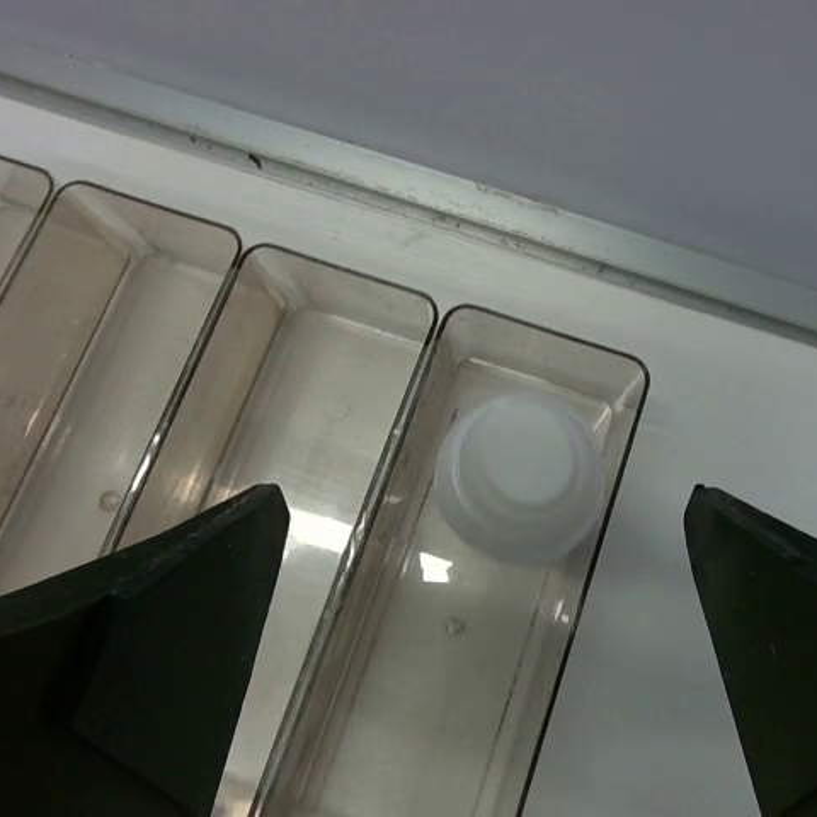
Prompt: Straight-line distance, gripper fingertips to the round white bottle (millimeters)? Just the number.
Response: 17

